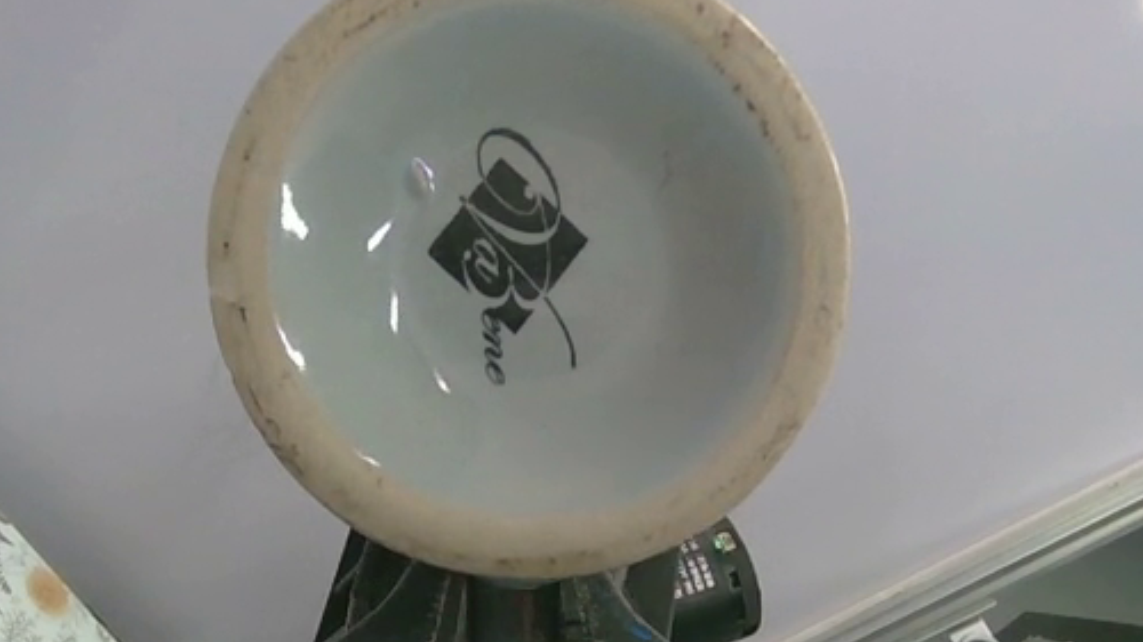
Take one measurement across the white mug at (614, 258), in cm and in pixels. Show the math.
Physical size: about 6.7 cm
Opposite edges: (209, 258), (846, 258)
Apparent size = 846 - 209 = 637 px
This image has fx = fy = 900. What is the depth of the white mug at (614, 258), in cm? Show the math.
Distance from the camera = focal length * physical size / apparent size = 900 * 6.7 / 637 = 9.5 cm
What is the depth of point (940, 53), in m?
0.671
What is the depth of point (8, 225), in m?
0.659
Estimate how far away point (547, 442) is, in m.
0.101
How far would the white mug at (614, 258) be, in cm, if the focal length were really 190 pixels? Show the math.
Distance from the camera = focal length * physical size / apparent size = 190 * 6.7 / 637 = 2.0 cm
